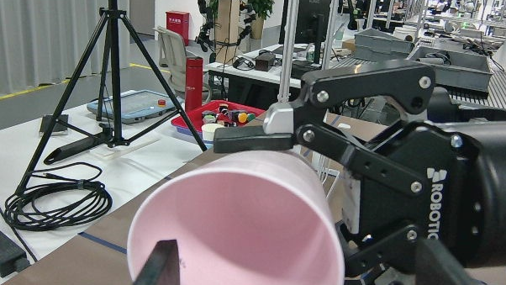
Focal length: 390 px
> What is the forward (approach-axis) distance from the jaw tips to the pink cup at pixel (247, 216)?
4.6 centimeters.
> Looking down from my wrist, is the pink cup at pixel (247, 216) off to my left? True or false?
True.
